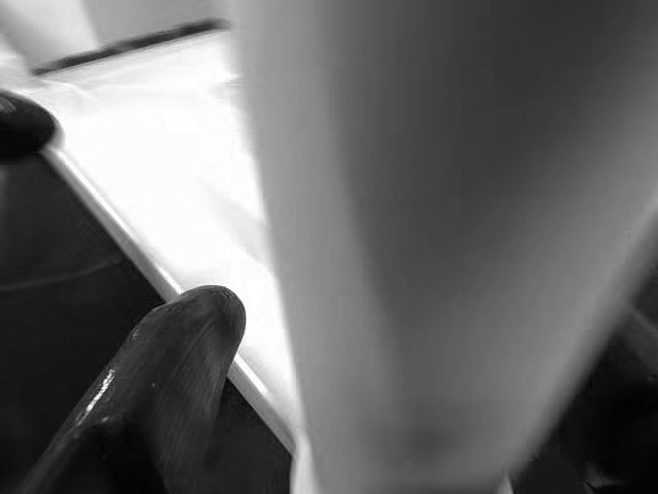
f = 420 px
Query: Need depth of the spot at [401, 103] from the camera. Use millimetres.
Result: approximately 81 millimetres
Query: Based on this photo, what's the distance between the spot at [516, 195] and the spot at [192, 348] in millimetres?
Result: approximately 65 millimetres
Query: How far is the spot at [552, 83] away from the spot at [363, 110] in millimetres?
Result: approximately 36 millimetres
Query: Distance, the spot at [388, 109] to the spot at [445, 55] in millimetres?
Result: approximately 14 millimetres
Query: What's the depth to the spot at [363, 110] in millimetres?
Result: approximately 87 millimetres
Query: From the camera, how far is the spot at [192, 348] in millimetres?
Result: approximately 69 millimetres
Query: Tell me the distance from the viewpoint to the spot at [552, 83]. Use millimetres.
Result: approximately 76 millimetres
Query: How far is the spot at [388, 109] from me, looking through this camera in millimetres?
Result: approximately 83 millimetres
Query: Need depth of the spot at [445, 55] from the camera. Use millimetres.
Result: approximately 75 millimetres
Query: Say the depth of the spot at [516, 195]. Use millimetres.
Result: approximately 80 millimetres
